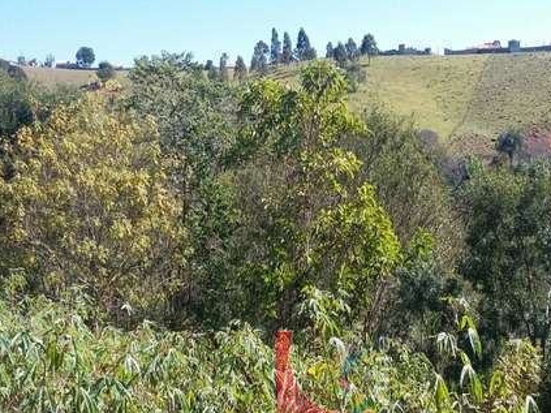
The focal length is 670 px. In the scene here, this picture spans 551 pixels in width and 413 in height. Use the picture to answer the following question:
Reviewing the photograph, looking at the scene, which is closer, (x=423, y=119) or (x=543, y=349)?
(x=543, y=349)

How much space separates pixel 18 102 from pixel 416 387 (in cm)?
2110

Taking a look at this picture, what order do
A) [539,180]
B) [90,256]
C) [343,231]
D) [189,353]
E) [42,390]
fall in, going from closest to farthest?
1. [42,390]
2. [189,353]
3. [343,231]
4. [90,256]
5. [539,180]

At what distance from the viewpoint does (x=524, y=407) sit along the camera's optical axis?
9.48 feet

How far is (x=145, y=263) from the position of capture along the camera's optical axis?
538 inches

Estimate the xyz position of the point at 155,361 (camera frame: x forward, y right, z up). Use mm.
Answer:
(3137, -555, -722)

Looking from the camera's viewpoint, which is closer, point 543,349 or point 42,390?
point 42,390

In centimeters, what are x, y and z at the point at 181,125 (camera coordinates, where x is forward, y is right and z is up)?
(1753, -240, 208)

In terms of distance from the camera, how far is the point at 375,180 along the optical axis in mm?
15601

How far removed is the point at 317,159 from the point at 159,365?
647 centimetres

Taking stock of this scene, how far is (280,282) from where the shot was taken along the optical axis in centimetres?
914

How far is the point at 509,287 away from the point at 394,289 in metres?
2.76

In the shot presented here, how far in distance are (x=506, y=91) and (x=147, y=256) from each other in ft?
190

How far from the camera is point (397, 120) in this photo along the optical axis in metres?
20.4

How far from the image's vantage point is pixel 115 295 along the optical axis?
1338 centimetres

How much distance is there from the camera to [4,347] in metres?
2.97

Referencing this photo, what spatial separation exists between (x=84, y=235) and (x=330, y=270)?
17.9 ft

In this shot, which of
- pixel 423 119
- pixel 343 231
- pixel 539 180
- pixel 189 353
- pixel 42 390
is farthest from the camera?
pixel 423 119

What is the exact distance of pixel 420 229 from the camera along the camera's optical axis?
1389cm

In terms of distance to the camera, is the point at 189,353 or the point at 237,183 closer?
the point at 189,353

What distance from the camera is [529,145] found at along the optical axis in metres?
52.4

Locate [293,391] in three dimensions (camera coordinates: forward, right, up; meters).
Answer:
(3.10, 0.09, -0.87)

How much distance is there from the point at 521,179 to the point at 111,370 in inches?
532
